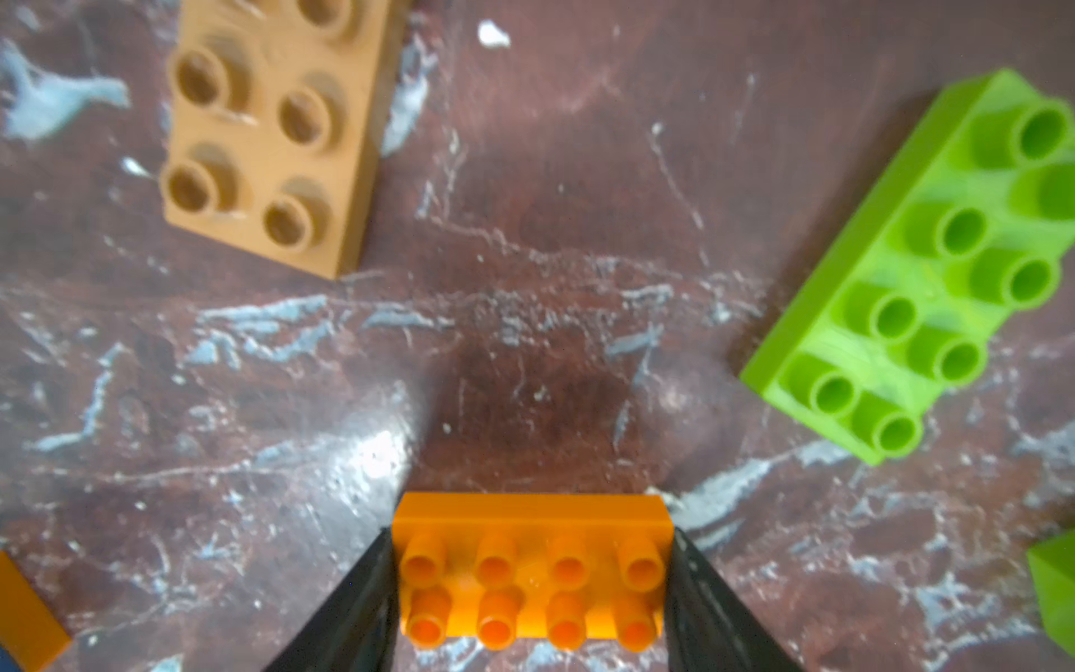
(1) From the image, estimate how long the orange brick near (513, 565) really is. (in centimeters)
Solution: 5.8
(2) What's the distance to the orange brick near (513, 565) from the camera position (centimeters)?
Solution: 8.2
